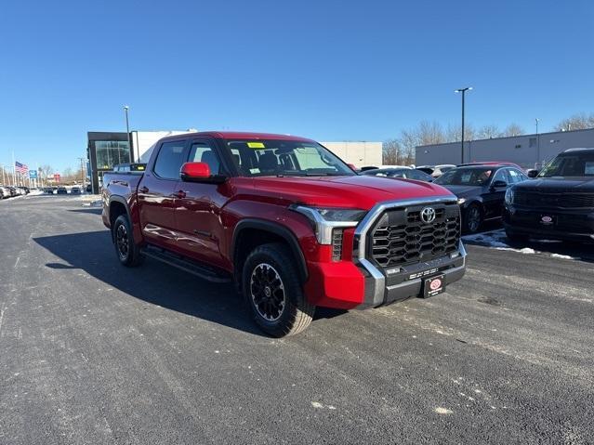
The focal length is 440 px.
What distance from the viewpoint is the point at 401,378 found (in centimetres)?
322

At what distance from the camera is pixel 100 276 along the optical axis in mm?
6550

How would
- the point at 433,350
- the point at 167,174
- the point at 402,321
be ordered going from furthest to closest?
the point at 167,174, the point at 402,321, the point at 433,350

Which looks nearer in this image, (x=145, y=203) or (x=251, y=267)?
(x=251, y=267)

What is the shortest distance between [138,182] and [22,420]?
4044 mm

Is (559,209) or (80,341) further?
(559,209)

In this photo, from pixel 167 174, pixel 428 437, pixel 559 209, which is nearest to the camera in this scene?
pixel 428 437

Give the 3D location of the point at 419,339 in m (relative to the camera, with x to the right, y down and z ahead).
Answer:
(1.10, 1.05, 3.92)

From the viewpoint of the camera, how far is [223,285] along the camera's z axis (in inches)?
231

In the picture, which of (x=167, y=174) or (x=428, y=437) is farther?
(x=167, y=174)

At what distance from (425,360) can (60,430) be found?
2599mm

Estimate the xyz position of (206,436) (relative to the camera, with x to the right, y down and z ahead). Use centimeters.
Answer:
(-53, 126, 258)

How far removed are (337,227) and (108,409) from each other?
2032 millimetres

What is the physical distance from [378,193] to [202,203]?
6.58 feet

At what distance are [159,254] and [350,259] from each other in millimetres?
3244

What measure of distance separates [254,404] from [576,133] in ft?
170

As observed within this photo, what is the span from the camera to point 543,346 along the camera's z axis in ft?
12.2

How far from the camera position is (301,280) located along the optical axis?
3.58 meters

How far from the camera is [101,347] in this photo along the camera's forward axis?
388cm

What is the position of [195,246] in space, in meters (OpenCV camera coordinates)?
(-1.15, 0.28, 4.98)

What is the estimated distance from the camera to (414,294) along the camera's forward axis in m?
3.67

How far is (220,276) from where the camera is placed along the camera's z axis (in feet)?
15.0

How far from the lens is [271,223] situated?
3.72 meters
